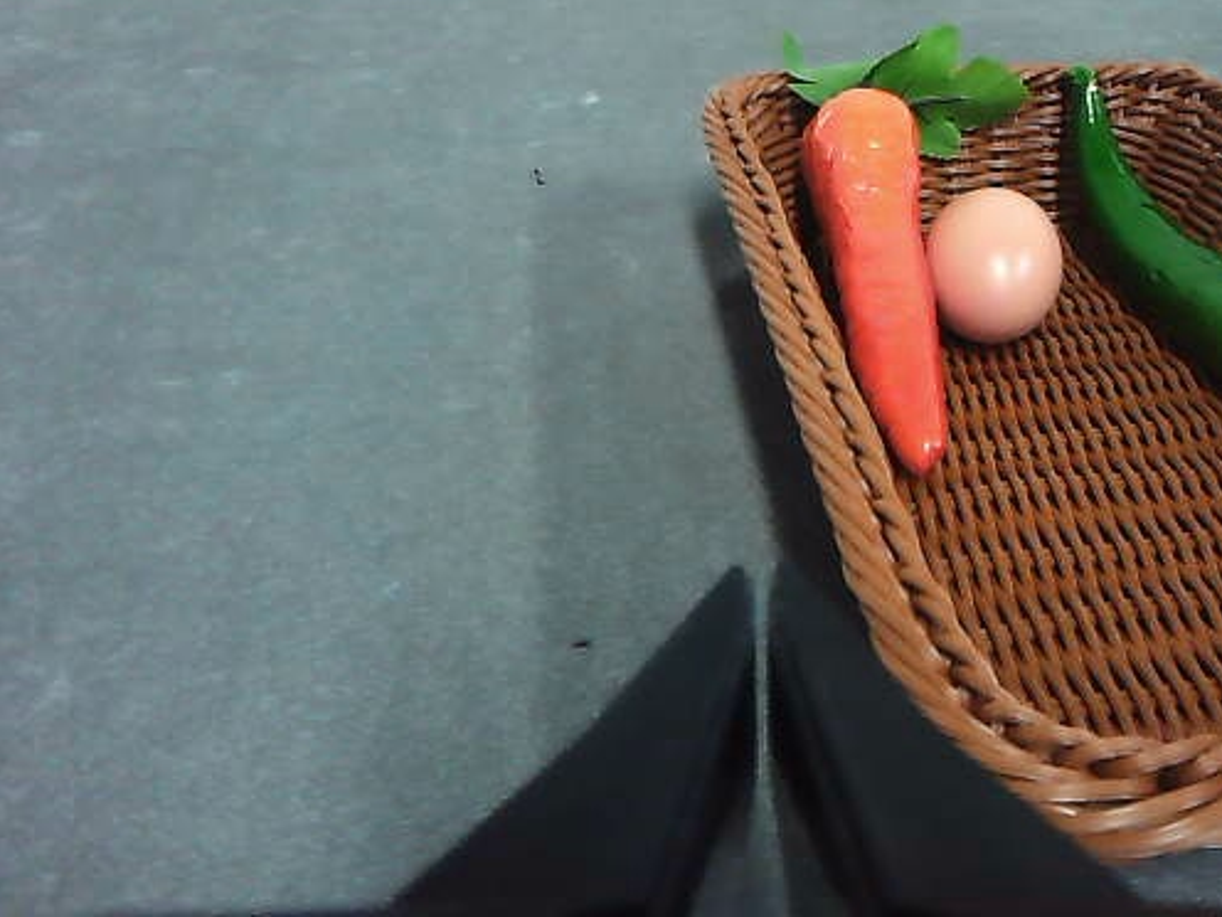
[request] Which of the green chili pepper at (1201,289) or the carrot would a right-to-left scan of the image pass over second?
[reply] the carrot
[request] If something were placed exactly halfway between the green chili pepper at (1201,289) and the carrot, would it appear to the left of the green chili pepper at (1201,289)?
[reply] yes
